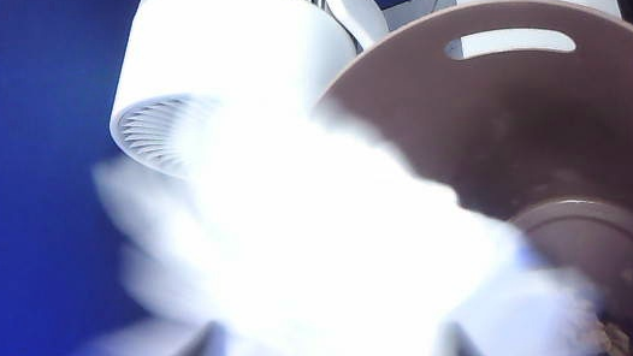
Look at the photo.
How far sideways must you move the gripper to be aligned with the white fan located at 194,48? 13.2cm to the left
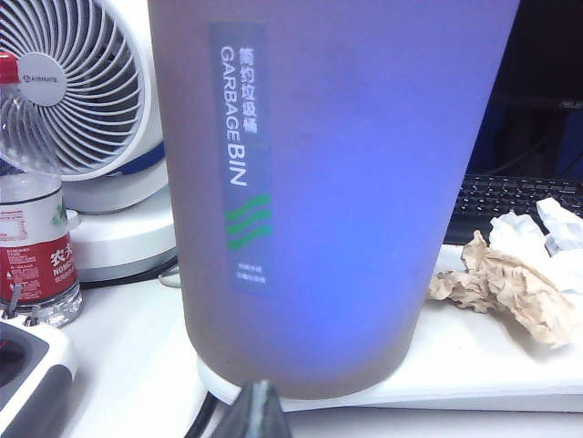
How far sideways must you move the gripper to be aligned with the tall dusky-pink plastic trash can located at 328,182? 2.1cm to the right
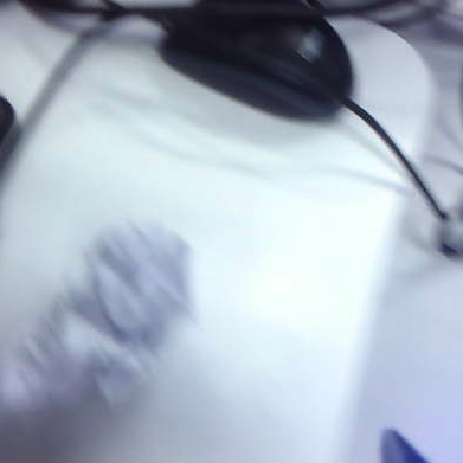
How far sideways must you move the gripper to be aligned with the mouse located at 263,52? 2.6cm to the right
